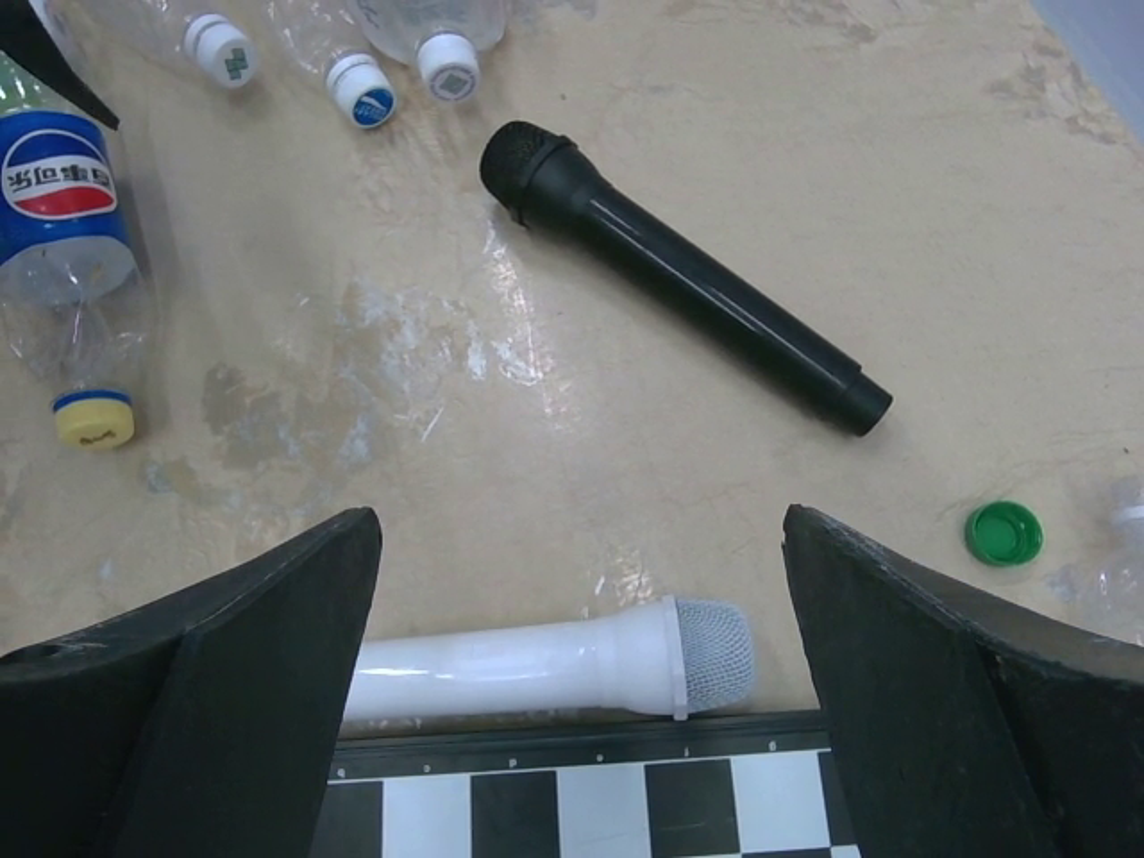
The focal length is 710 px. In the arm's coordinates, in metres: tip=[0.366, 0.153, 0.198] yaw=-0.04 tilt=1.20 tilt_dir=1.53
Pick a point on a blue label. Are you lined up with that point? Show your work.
Blue label: pixel (58, 177)
Going straight down, the gripper lands at: (585, 605)
Error right in the picture ≈ -0.255 m
Error up in the picture ≈ 0.196 m
Picture right, in the arm's axes = (cos(yaw), sin(yaw)) = (cos(-0.04), sin(-0.04)) = (0.999, -0.040)
Picture up, in the arm's axes = (-sin(yaw), cos(yaw)) = (0.040, 0.999)
Move = error right * picture right + error up * picture up = -0.255 * (0.999, -0.040) + 0.196 * (0.040, 0.999) = (-0.247, 0.206) m
Target = tip + move = (0.366, 0.153) + (-0.247, 0.206) = (0.119, 0.359) m
Length of the move = sqrt((-0.247)^2 + 0.206^2) = 0.322 m
Lined up (within 0.02 m)? 0.322 >= 0.02, so no
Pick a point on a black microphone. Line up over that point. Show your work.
Black microphone: pixel (533, 170)
Going straight down, the gripper lands at: (585, 605)
Error right in the picture ≈ -0.025 m
Error up in the picture ≈ 0.199 m
Picture right, in the arm's axes = (cos(yaw), sin(yaw)) = (cos(-0.04), sin(-0.04)) = (0.999, -0.040)
Picture up, in the arm's axes = (-sin(yaw), cos(yaw)) = (0.040, 0.999)
Move = error right * picture right + error up * picture up = -0.025 * (0.999, -0.040) + 0.199 * (0.040, 0.999) = (-0.017, 0.200) m
Target = tip + move = (0.366, 0.153) + (-0.017, 0.200) = (0.349, 0.353) m
Length of the move = sqrt((-0.017)^2 + 0.200^2) = 0.201 m
Lined up before the move (within 0.02 m)? 0.201 >= 0.02, so no
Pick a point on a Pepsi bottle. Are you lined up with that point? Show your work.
Pepsi bottle: pixel (77, 302)
Going straight down, the gripper lands at: (585, 605)
Error right in the picture ≈ -0.241 m
Error up in the picture ≈ 0.135 m
Picture right, in the arm's axes = (cos(yaw), sin(yaw)) = (cos(-0.04), sin(-0.04)) = (0.999, -0.040)
Picture up, in the arm's axes = (-sin(yaw), cos(yaw)) = (0.040, 0.999)
Move = error right * picture right + error up * picture up = -0.241 * (0.999, -0.040) + 0.135 * (0.040, 0.999) = (-0.235, 0.145) m
Target = tip + move = (0.366, 0.153) + (-0.235, 0.145) = (0.131, 0.298) m
Length of the move = sqrt((-0.235)^2 + 0.145^2) = 0.276 m
Lined up (within 0.02 m)? 0.276 >= 0.02, so no
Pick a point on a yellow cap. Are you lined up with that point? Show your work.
Yellow cap: pixel (97, 420)
Going straight down, the gripper lands at: (585, 605)
Error right in the picture ≈ -0.222 m
Error up in the picture ≈ 0.078 m
Picture right, in the arm's axes = (cos(yaw), sin(yaw)) = (cos(-0.04), sin(-0.04)) = (0.999, -0.040)
Picture up, in the arm's axes = (-sin(yaw), cos(yaw)) = (0.040, 0.999)
Move = error right * picture right + error up * picture up = -0.222 * (0.999, -0.040) + 0.078 * (0.040, 0.999) = (-0.219, 0.087) m
Target = tip + move = (0.366, 0.153) + (-0.219, 0.087) = (0.147, 0.240) m
Length of the move = sqrt((-0.219)^2 + 0.087^2) = 0.236 m
Lined up (within 0.02 m)? 0.236 >= 0.02, so no
